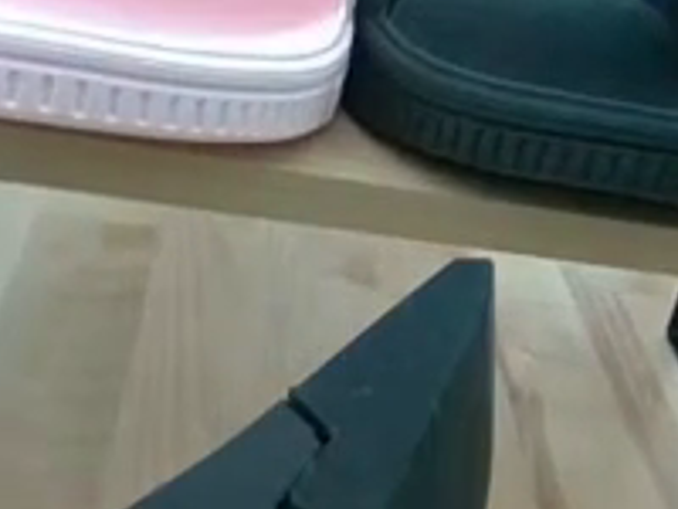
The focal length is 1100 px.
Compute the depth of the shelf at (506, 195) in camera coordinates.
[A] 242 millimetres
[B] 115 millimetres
A
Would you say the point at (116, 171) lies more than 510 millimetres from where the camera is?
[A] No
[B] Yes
A
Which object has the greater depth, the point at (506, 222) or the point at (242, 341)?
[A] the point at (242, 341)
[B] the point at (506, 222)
A
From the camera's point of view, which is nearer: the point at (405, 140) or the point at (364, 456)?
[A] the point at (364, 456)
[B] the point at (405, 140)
A
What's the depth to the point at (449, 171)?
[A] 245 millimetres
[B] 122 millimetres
A
